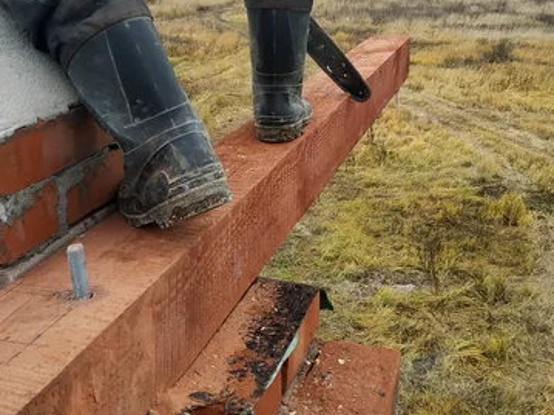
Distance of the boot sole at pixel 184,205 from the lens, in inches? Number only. 43.2
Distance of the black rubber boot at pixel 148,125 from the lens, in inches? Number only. 42.4
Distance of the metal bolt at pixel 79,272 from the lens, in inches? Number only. 38.1
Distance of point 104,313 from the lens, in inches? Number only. 37.4
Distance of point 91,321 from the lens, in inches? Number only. 36.8
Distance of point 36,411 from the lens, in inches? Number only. 33.2
